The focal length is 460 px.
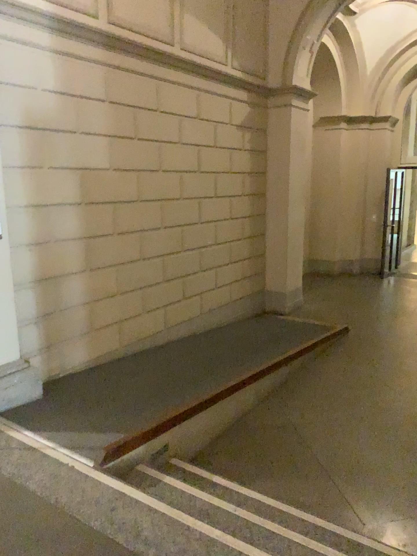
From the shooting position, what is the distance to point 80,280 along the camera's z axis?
12.8ft

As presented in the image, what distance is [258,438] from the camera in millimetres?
3520

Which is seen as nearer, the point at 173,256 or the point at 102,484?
the point at 102,484

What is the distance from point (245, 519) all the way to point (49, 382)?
2.07 metres

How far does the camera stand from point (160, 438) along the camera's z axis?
2932 mm

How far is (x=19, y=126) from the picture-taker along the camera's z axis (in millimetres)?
3281

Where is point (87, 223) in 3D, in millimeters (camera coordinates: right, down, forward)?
(-1031, -443, 3902)

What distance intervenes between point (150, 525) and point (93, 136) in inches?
118

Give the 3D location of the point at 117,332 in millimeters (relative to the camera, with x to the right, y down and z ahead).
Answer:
(-864, 525, 4352)

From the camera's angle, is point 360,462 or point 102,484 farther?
point 360,462

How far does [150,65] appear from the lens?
171 inches

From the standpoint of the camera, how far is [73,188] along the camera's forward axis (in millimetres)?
3754

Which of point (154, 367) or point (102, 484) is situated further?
point (154, 367)

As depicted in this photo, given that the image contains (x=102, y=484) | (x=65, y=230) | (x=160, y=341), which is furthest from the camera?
(x=160, y=341)

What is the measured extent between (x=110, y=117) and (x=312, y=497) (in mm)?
3328

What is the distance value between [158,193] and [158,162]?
0.97 ft

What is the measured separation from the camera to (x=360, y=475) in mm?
3057

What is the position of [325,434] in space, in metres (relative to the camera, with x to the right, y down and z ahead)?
(0.89, 1.21, 3.56)

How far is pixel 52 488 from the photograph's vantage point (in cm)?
234

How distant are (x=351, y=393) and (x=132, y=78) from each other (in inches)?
137

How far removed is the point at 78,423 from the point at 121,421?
0.28 metres

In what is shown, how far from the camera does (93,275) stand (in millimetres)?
4023

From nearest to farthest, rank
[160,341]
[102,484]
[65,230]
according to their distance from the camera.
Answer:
[102,484], [65,230], [160,341]
